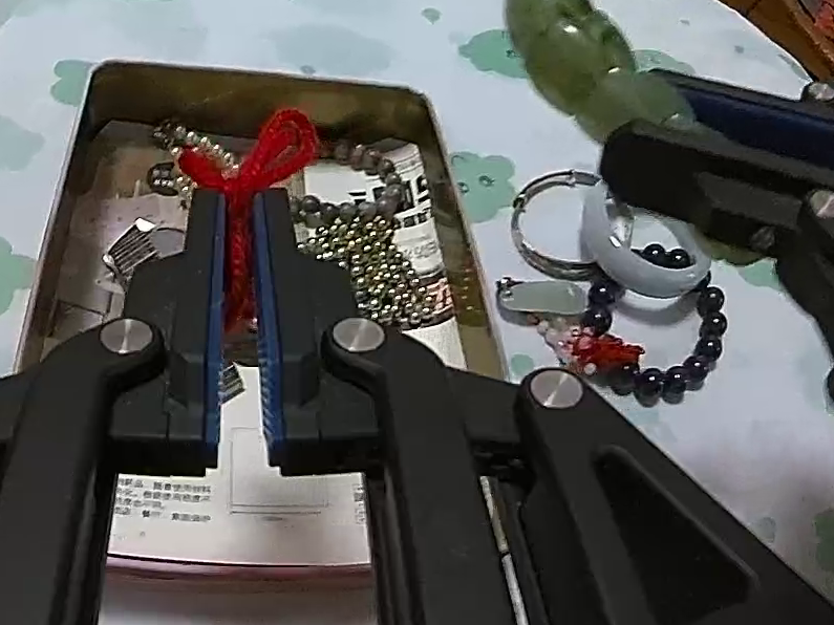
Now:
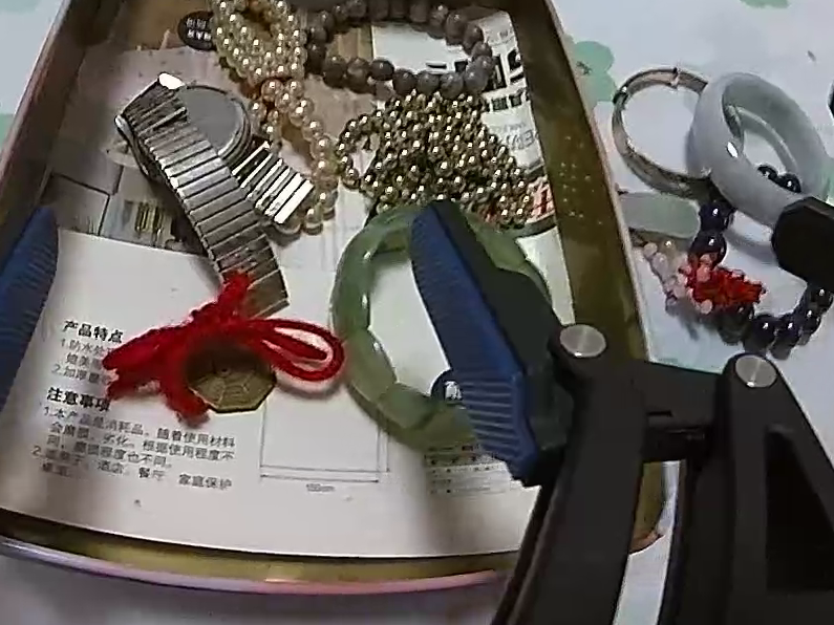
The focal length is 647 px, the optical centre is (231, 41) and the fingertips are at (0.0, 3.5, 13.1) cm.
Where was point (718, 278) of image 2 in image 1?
[599, 345]
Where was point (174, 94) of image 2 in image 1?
[148, 236]
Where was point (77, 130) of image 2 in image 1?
[73, 266]
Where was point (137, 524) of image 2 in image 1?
[144, 548]
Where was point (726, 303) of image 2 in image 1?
[609, 364]
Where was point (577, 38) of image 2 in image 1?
[482, 155]
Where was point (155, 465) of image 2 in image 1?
[154, 507]
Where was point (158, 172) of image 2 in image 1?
[141, 297]
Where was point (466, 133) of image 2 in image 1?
[380, 251]
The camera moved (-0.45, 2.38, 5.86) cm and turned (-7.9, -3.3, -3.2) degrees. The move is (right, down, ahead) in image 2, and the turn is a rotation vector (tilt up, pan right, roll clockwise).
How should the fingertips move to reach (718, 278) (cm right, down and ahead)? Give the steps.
In image 1: (599, 345)
Lens distortion: too large to triangulate
Estimated depth ~ 15.2 cm
Right of the camera ~ 15.5 cm
Down from the camera ~ 7.5 cm
Offset = (right, down, depth) - fingertips = (15.5, 7.5, 15.2) - (0.0, 3.5, 13.1) = (15.5, 4.0, 2.1) cm
Between the fingers? no
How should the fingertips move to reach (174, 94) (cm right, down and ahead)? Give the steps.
In image 1: (148, 236)
Lens distortion: too large to triangulate
Estimated depth ~ 19.5 cm
Right of the camera = (x - centre x) * depth / focal length = (174 - 231) * 19.5 / 647 = -1.7 cm
Down from the camera = (y - centre y) * depth / focal length = (94 - 41) * 19.5 / 647 = 1.6 cm
Offset = (right, down, depth) - fingertips = (-1.7, 1.6, 19.5) - (0.0, 3.5, 13.1) = (-1.7, -1.9, 6.4) cm
Between the fingers? no
